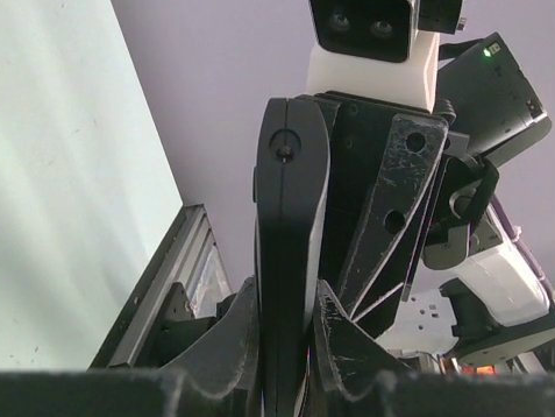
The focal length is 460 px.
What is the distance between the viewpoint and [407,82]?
201 millimetres

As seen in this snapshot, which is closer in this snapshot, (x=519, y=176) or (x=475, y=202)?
(x=475, y=202)

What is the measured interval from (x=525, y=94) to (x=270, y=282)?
0.752 feet

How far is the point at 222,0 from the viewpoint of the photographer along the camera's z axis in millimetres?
646

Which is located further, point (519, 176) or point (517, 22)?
point (519, 176)

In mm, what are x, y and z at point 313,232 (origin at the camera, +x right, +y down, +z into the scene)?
(7, 5, 90)

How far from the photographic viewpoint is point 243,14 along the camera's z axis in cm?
65.3

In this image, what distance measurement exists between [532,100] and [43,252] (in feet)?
1.213

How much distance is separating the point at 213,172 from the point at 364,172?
0.584 metres

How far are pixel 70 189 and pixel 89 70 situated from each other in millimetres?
155

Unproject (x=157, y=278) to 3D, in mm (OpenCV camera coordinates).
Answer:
(-150, 89, 574)

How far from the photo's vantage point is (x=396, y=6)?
174mm

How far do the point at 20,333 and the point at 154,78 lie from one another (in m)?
0.466

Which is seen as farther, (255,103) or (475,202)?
(255,103)

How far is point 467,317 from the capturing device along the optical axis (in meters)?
0.487

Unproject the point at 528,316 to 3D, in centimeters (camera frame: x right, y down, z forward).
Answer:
(25.5, 10.9, 44.5)

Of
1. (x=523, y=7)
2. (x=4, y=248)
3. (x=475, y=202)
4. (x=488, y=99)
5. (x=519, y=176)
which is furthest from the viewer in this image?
(x=519, y=176)

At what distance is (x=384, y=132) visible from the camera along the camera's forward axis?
0.643ft

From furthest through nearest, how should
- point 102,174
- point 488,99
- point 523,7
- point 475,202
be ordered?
point 523,7, point 102,174, point 475,202, point 488,99

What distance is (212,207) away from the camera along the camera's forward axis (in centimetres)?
78.9

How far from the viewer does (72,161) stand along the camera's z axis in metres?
0.442

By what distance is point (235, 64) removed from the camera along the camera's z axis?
0.683 metres

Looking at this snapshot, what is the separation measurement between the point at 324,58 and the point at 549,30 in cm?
58.9
